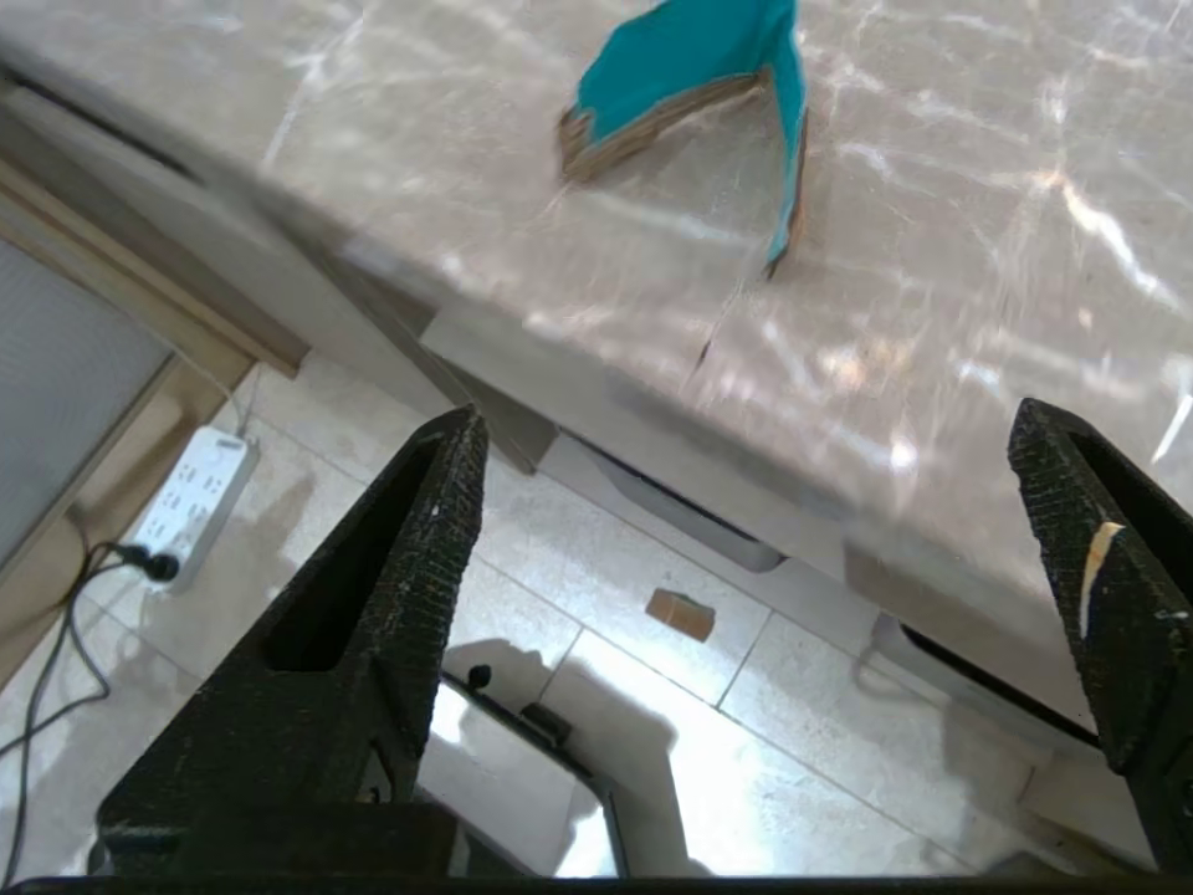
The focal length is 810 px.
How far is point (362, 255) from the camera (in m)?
0.253
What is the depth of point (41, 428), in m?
0.973
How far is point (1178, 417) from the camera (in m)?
0.195
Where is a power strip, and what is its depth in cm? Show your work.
Position in the image: (187, 514)
Opposite edges: (158, 493), (220, 527)
Span in the image = sqrt((220 - 158)^2 + (527 - 493)^2) = 71 px
Actual span ≈ 10.3 cm
Distance from the camera = focal length * actual span / span in the image = 810 * 10.3 / 71 = 117.5 cm
